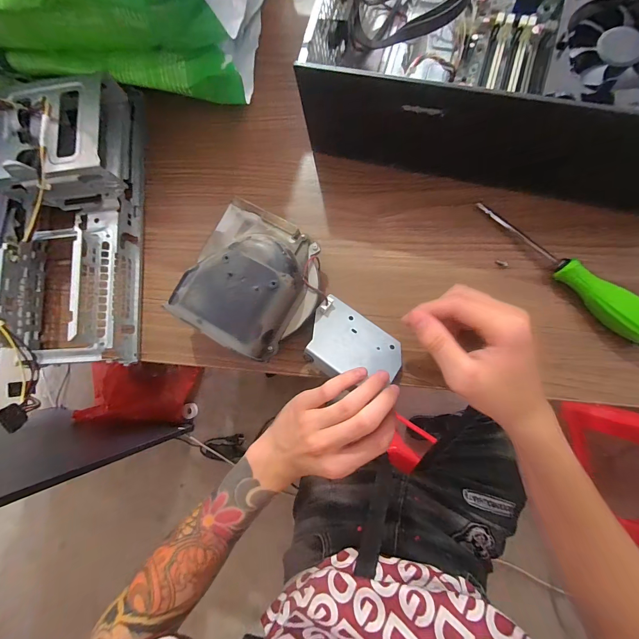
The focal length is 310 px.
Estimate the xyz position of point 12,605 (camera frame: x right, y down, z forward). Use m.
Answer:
(-1.182, 1.102, 1.199)

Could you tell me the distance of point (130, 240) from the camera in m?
0.345

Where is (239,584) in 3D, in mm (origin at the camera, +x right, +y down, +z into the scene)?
(-239, 794, 933)

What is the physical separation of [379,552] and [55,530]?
1.448 meters

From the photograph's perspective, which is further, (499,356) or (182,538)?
(182,538)

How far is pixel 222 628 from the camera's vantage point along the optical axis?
0.951 metres

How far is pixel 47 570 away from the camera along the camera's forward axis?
1.216 metres

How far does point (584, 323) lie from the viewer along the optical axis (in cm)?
28.4

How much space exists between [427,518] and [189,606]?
0.313 metres

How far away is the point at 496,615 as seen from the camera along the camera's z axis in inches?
11.86

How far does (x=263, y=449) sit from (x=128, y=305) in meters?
0.211

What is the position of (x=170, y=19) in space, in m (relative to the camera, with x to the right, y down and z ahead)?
(-0.133, -0.267, 0.277)

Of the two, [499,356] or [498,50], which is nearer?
[499,356]

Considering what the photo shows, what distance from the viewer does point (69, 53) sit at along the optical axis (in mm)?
326

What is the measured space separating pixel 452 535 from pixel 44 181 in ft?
2.108

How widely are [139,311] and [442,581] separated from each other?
1.544 ft

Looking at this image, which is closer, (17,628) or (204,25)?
(204,25)

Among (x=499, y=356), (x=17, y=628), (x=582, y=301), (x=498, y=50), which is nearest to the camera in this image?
(x=499, y=356)

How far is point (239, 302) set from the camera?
261 millimetres

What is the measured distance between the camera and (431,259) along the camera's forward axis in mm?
308

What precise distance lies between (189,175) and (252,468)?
1.056 feet

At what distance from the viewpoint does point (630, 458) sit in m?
0.804

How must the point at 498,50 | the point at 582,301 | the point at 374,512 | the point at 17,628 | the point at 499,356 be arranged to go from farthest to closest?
1. the point at 17,628
2. the point at 374,512
3. the point at 498,50
4. the point at 582,301
5. the point at 499,356
